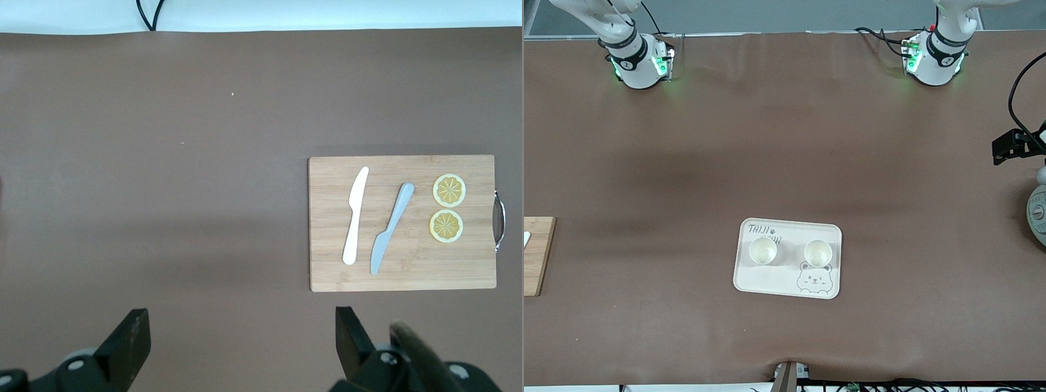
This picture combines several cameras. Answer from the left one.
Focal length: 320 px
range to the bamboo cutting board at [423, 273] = 55.5 cm.
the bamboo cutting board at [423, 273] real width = 32.4 cm.
